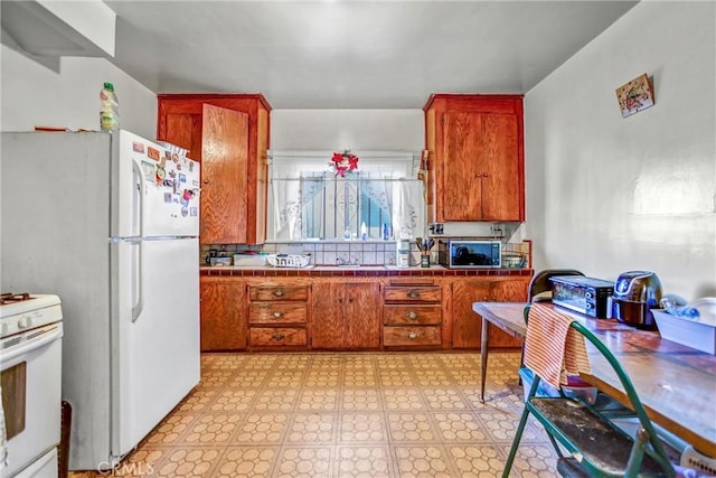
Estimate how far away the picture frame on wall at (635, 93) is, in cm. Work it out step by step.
Endpoints: (617, 103), (653, 87)
True span ≈ 23.0 cm
Apparent span = √((653 − 617)² + (103 − 87)²) = 39 px
Focal length ≈ 320 px
Distance = focal length × true span / apparent span = 320 × 23.0 / 39 = 188.7 cm
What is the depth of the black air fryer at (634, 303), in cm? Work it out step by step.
Endpoints: (637, 270), (637, 327)
True span ≈ 26.7 cm
Apparent span = 327 − 270 = 57 px
Distance = focal length × true span / apparent span = 320 × 26.7 / 57 = 149.9 cm
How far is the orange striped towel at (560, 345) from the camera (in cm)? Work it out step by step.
Endpoints: (551, 304), (551, 386)
True span ≈ 29.1 cm
Apparent span = 386 − 304 = 82 px
Distance = focal length × true span / apparent span = 320 × 29.1 / 82 = 113.6 cm
